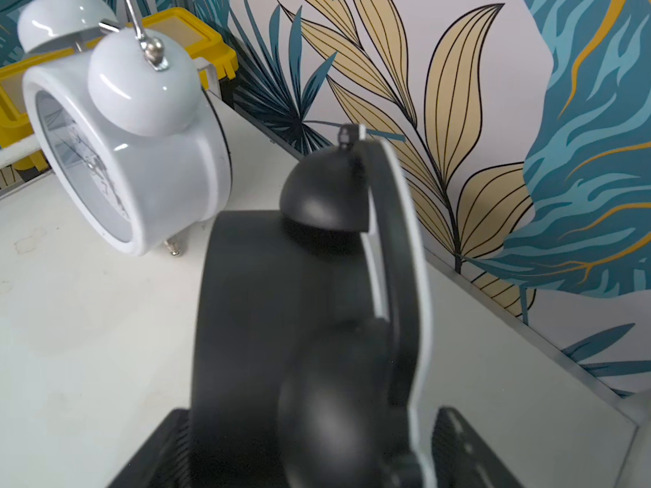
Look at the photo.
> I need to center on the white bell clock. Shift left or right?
Should be left.
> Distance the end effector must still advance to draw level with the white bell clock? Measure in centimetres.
6.2 cm from the fingertips.
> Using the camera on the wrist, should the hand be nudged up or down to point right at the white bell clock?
Up in the wrist-cam view.
